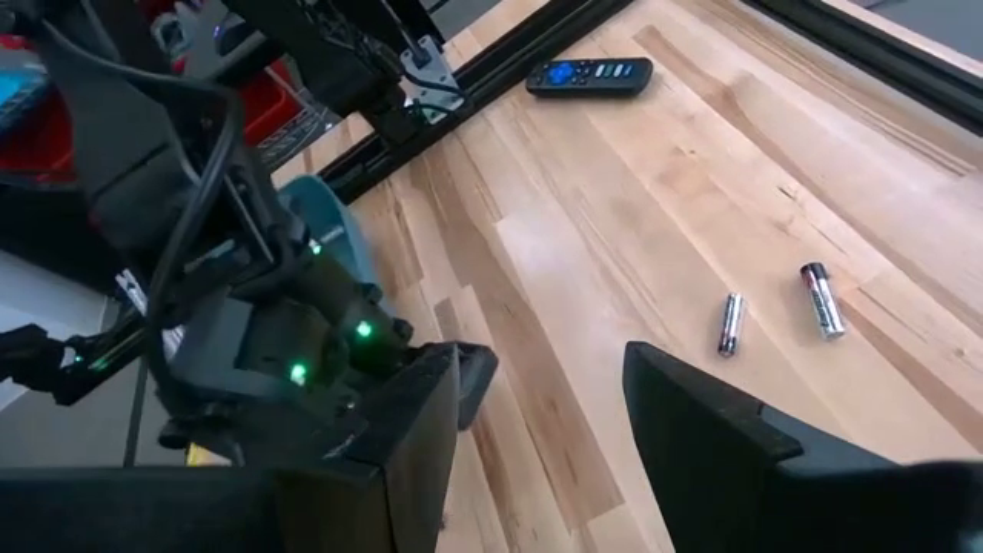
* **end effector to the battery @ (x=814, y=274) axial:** 0.211 meters
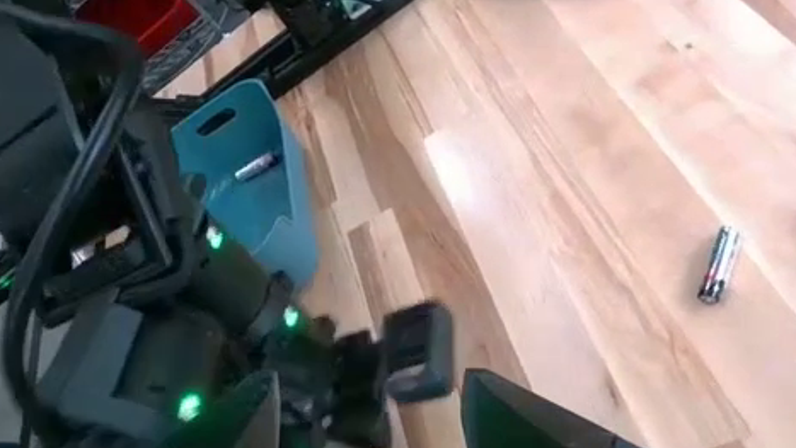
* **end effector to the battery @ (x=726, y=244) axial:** 0.202 meters
